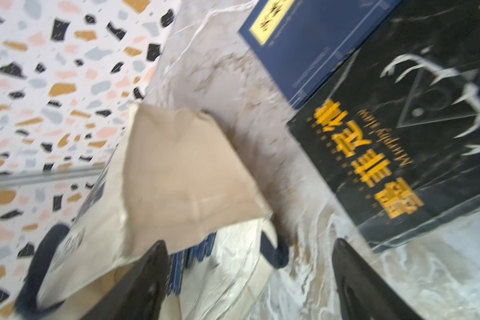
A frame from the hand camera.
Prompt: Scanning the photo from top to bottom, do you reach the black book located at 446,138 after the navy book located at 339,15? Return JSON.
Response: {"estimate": "yes"}

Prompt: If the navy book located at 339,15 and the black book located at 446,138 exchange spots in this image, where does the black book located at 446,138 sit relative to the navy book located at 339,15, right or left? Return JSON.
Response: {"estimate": "left"}

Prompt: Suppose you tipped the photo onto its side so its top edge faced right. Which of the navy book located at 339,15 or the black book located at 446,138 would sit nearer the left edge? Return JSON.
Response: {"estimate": "the black book"}

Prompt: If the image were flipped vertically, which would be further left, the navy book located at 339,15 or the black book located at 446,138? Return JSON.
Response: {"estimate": "the navy book"}

